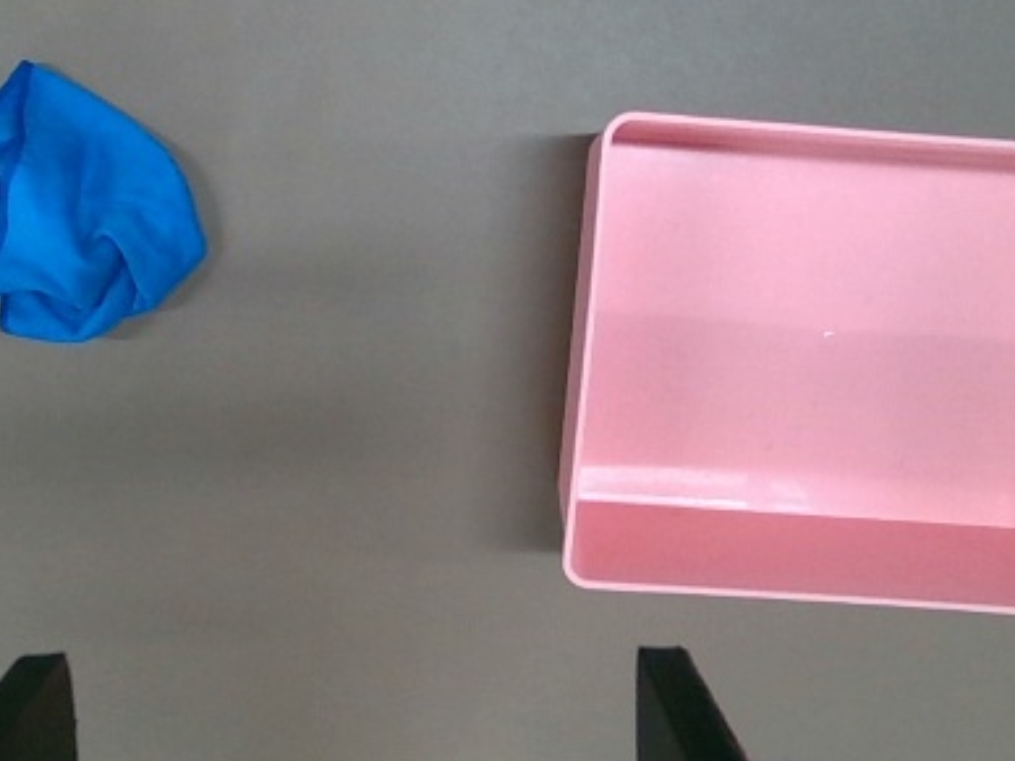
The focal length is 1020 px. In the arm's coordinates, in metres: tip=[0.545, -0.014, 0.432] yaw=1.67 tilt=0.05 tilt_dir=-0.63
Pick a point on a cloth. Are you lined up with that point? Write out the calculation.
Cloth: at (92, 234)
Where the gripper would land: (421, 292)
Gap right in the picture ≈ -0.176 m
Gap up in the picture ≈ 0.041 m
Picture right, in the arm's axes = (cos(yaw), sin(yaw)) = (cos(1.67), sin(1.67)) = (-0.099, 0.995)
Picture up, in the arm's axes = (-sin(yaw), cos(yaw)) = (-0.995, -0.099)
Move = gap right · picture right + gap up · picture up = -0.176 · (-0.099, 0.995) + 0.041 · (-0.995, -0.099) = (-0.023, -0.179) m
Target = tip + move = (0.545, -0.014) + (-0.023, -0.179) = (0.522, -0.193) m
Distance to move = √((-0.023)² + (-0.179)²) = 0.180 m
Lined up (within 0.02 m)? 0.180 ≥ 0.02, so no
